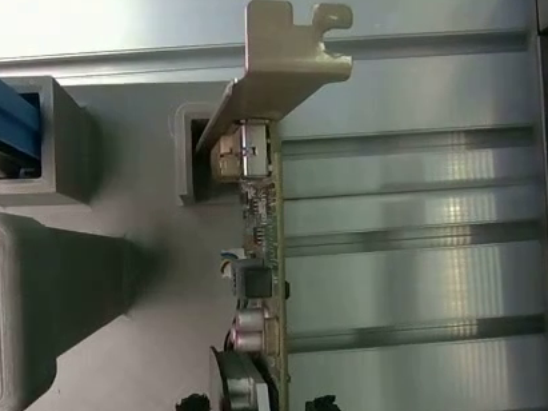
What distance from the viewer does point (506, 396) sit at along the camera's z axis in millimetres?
220

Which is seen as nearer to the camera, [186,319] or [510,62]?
[186,319]

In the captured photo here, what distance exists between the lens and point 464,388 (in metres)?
0.219

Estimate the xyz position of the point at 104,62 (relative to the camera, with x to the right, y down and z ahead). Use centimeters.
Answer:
(-7.0, -5.9, 21.6)

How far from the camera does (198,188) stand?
18.1cm

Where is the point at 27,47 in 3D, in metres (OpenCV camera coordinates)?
(-0.102, -0.065, 0.214)

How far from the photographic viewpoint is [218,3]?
222mm

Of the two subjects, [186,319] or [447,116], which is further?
[447,116]

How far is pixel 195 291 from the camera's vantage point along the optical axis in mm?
207

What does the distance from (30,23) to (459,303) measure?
0.212m

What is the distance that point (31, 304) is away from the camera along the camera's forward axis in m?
0.070

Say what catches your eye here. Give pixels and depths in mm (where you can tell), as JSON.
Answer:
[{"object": "gpu", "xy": [258, 235]}, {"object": "silver end bracket", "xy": [284, 55], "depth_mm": 92}]

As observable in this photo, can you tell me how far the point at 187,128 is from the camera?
167mm

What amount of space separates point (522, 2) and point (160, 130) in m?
0.158

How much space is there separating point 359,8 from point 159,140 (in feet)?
0.324

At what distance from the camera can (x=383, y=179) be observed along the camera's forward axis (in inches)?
8.79

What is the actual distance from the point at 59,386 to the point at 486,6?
233mm
